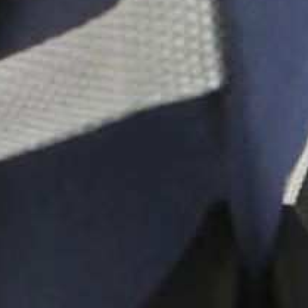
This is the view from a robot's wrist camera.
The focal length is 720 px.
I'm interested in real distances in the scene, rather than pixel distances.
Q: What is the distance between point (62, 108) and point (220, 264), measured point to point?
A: Just about 3.8 cm.
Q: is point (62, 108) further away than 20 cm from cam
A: no
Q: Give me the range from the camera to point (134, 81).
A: Depth: 11.1 cm.
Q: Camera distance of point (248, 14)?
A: Maybe 10.5 cm.
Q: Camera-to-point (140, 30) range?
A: 10.9 cm from the camera.
